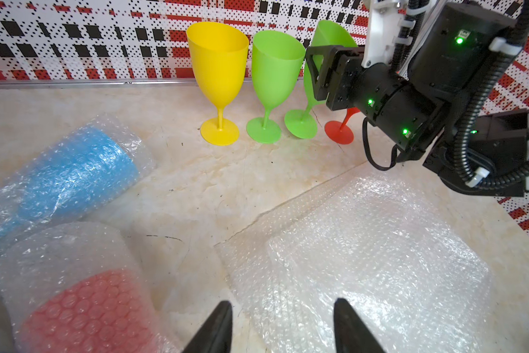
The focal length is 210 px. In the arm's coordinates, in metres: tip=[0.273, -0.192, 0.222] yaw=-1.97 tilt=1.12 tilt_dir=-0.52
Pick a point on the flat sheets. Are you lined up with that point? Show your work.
Flat sheets: pixel (369, 258)
Going straight down, the gripper lands at: (241, 341)
Error right in the image ≈ 0.194 m
Error up in the image ≈ 0.106 m
Image right, in the arm's axes = (cos(yaw), sin(yaw)) = (cos(-1.97), sin(-1.97)) = (-0.389, -0.921)
Image up, in the arm's axes = (-sin(yaw), cos(yaw)) = (0.921, -0.389)
Move = error right * image right + error up * image up = 0.194 * (-0.389, -0.921) + 0.106 * (0.921, -0.389) = (0.022, -0.220) m
Goal = tip + move = (0.273, -0.192) + (0.022, -0.220) = (0.295, -0.412) m
Distance to move = sqrt(0.022^2 + (-0.220)^2) = 0.221 m
Lined up (within 0.02 m)? 0.221 >= 0.02, so no
